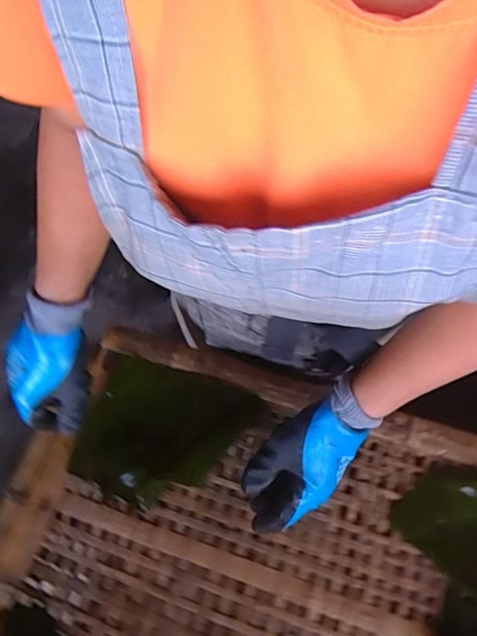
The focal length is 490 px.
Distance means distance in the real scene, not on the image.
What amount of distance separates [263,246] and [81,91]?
4.85 inches

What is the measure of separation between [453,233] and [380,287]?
49 mm

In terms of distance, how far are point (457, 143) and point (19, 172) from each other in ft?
5.89

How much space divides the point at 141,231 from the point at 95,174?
42 mm

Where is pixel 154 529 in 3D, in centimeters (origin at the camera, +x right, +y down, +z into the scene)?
(-9.3, 23.4, 53.7)

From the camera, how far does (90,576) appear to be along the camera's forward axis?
530 mm

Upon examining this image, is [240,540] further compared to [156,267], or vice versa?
[240,540]

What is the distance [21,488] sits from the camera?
1.894 feet

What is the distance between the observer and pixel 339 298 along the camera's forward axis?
278 mm

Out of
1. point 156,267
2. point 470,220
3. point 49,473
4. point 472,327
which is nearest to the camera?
point 470,220

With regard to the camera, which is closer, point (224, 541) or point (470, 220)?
point (470, 220)

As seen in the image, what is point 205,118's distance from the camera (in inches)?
9.31

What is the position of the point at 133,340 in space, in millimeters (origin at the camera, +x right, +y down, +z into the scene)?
(-138, 29, 637)

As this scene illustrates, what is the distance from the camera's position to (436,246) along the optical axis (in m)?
0.24

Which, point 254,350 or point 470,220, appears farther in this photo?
point 254,350

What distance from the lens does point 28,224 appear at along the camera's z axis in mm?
1670

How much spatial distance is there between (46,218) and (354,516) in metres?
0.45

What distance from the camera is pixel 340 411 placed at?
439mm

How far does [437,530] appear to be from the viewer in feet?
1.75

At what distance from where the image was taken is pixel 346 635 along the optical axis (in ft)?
1.63

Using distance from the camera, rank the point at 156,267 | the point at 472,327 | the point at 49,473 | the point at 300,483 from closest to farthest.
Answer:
the point at 156,267 → the point at 472,327 → the point at 300,483 → the point at 49,473

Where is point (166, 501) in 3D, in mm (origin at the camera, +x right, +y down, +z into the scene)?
(-82, 209, 554)

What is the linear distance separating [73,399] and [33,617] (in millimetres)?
247
